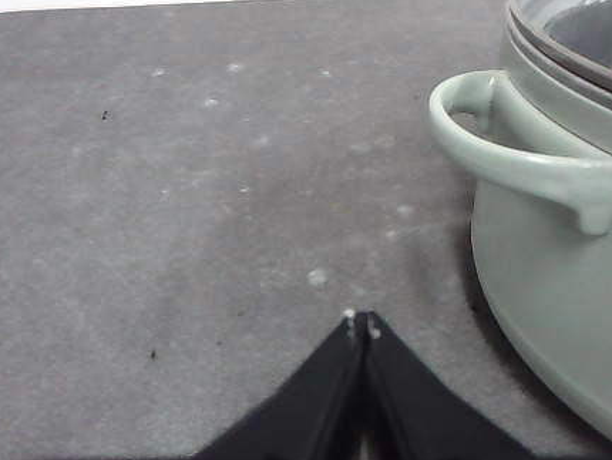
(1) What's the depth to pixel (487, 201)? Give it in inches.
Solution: 10.3 inches.
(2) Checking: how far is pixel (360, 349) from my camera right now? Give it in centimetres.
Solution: 11.2 centimetres.
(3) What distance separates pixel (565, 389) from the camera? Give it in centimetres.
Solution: 22.5 centimetres.
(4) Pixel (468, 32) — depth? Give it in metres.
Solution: 0.603 metres.
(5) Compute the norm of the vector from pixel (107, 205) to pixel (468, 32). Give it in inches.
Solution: 15.1 inches.
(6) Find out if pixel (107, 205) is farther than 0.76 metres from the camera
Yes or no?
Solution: No.
